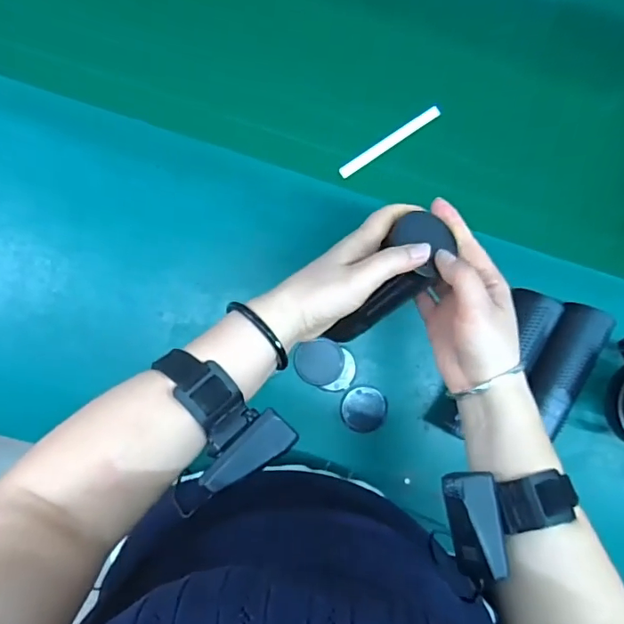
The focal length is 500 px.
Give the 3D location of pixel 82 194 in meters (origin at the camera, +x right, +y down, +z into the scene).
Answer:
(-0.231, -0.112, 0.516)

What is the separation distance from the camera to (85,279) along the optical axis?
1.701 ft

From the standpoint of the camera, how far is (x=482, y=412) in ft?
1.20

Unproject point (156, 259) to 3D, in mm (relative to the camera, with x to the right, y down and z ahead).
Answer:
(-161, -49, 524)

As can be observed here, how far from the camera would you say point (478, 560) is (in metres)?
0.32

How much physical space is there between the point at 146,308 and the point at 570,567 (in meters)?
0.43

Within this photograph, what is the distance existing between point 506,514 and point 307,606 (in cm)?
20.0

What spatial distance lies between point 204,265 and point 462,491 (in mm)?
338

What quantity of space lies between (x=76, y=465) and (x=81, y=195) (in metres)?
0.33

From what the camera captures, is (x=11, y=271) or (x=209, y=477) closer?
(x=209, y=477)

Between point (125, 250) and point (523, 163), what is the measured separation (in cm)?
86.0

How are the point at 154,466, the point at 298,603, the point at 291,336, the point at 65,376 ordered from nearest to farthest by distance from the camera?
the point at 298,603
the point at 154,466
the point at 291,336
the point at 65,376

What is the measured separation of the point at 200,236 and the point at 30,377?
0.739ft

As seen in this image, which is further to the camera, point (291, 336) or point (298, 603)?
point (291, 336)

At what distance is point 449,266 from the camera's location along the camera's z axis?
0.37 meters

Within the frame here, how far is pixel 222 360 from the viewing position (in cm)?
33.1

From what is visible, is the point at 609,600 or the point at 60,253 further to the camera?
the point at 60,253

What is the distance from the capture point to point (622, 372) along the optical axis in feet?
1.73

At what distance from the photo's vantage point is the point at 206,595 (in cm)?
18.2

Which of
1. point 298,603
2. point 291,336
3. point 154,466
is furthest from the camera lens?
point 291,336

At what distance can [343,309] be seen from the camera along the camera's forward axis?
0.36 meters

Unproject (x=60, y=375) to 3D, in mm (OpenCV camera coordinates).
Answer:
(-259, 69, 505)

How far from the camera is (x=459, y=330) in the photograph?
36.8cm
